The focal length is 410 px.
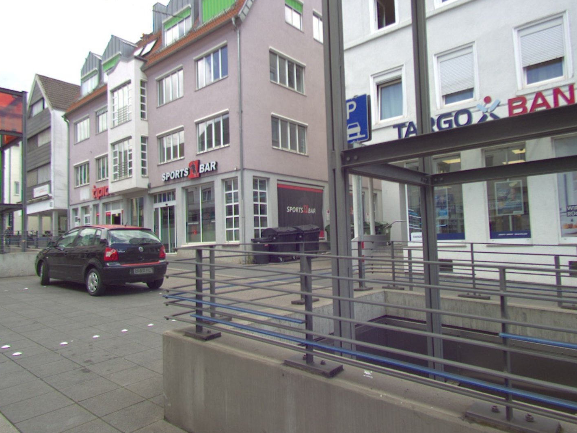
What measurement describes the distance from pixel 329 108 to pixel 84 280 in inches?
288

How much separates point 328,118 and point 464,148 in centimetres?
953

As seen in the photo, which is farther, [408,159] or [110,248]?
[408,159]

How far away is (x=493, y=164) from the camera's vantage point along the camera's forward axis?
3.89 meters

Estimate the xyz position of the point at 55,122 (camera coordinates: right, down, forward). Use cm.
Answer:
(-1794, -703, 3045)

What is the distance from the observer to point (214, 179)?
1808 centimetres

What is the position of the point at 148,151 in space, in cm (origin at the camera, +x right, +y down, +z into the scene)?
(-758, -338, 2155)

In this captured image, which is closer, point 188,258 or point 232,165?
point 232,165

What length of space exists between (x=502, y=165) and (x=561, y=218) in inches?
304

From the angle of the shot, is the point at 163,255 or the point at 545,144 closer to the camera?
the point at 163,255

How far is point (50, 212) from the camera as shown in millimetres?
31675

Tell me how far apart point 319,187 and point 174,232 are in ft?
25.5

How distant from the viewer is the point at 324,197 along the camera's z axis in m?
21.3

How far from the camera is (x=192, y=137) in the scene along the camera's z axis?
62.6 feet

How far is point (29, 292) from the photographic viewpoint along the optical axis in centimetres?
863

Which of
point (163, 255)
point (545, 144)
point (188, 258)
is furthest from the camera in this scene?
point (188, 258)

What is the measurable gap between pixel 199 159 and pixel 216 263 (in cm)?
494

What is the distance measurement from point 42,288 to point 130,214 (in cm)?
1464

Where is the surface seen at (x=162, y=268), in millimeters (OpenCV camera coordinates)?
(-2758, 1103, 8749)

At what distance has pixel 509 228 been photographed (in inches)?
421

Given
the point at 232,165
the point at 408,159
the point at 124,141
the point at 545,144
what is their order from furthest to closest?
the point at 124,141, the point at 232,165, the point at 408,159, the point at 545,144

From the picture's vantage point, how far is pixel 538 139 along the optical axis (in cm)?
1019

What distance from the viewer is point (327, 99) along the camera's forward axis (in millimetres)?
2984
